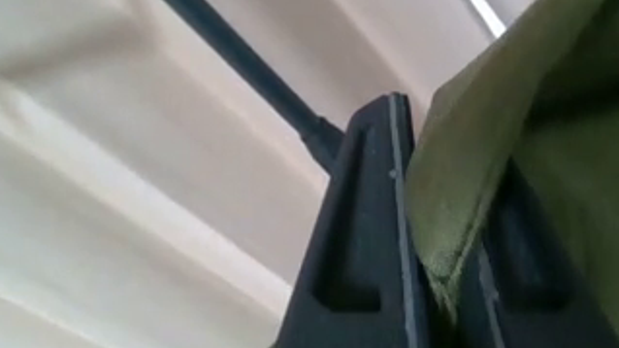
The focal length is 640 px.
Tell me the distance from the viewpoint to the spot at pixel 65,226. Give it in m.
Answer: 0.730 meters
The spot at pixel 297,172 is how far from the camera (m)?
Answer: 0.762 meters
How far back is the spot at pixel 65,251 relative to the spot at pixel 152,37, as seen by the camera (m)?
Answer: 0.117 meters
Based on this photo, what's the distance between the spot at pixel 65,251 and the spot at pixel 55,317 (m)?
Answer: 0.099 meters
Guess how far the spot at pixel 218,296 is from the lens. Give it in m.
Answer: 0.847 meters
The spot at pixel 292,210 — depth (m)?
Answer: 0.774 meters
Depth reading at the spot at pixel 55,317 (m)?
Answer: 0.790 meters
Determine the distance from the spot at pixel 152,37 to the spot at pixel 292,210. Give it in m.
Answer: 0.266 meters
